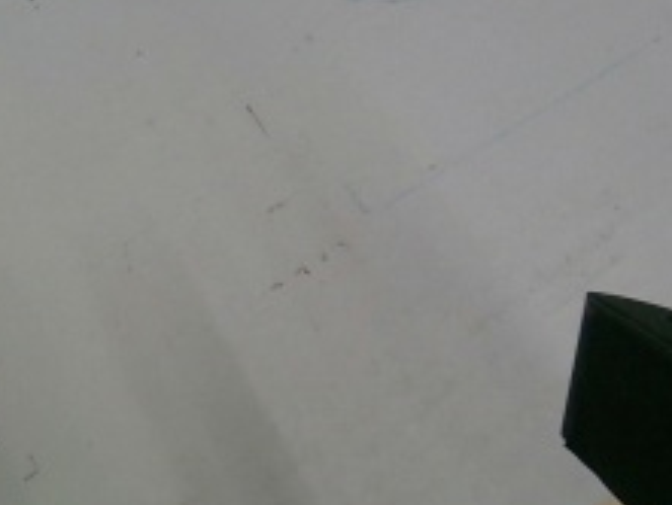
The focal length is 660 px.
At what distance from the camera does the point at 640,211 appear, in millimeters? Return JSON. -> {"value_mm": 270}
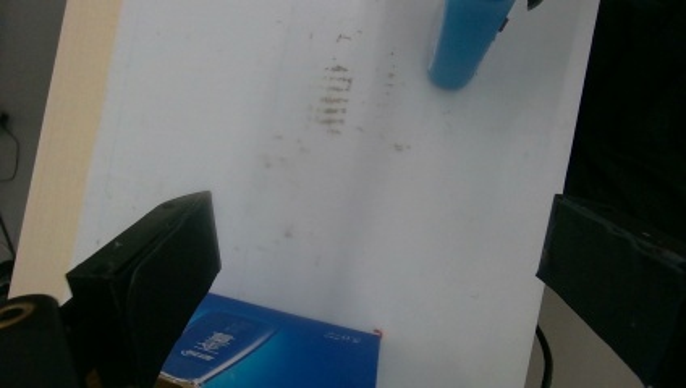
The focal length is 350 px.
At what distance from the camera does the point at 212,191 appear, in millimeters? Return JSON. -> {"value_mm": 380}
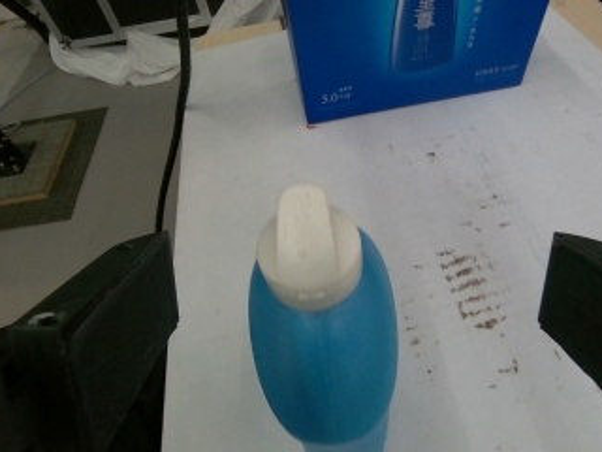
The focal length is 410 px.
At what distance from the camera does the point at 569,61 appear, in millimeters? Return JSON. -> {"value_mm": 462}
